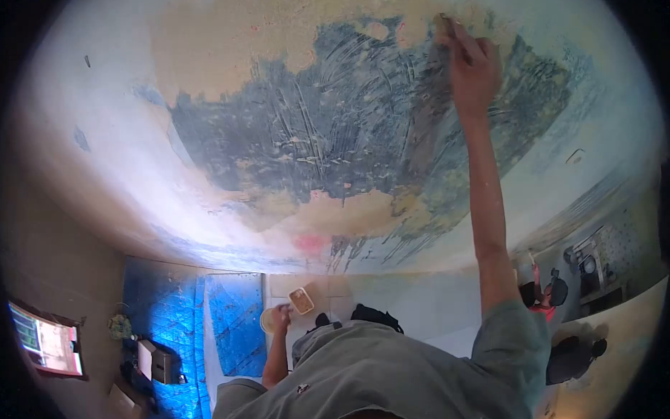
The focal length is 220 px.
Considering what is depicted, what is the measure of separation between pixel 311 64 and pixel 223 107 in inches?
7.00

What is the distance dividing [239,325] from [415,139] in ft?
4.91

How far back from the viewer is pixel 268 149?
441 millimetres

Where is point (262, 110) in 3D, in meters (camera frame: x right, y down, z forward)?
(-0.129, -0.177, 0.353)

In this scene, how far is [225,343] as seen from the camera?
47.01 inches

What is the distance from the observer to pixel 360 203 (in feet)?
2.13

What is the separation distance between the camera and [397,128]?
397 millimetres

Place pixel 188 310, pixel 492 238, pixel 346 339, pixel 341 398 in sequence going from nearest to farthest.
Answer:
pixel 341 398
pixel 492 238
pixel 346 339
pixel 188 310

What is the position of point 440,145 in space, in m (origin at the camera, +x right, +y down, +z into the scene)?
(0.232, -0.141, 0.432)

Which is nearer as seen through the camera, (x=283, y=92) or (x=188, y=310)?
(x=283, y=92)

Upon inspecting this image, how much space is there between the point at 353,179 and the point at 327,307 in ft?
3.65

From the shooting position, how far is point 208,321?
124.0cm

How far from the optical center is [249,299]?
1353 millimetres

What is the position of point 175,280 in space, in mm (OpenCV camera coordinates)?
(-1254, 552, 1340)

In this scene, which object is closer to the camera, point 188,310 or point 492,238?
point 492,238

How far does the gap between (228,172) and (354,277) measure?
1208 millimetres

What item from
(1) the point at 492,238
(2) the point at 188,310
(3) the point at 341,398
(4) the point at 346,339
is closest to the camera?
(3) the point at 341,398

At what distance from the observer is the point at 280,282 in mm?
1439

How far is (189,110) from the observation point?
32.2 centimetres

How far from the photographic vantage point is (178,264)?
140.8 cm

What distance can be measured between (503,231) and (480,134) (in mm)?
172

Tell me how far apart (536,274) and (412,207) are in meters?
1.52
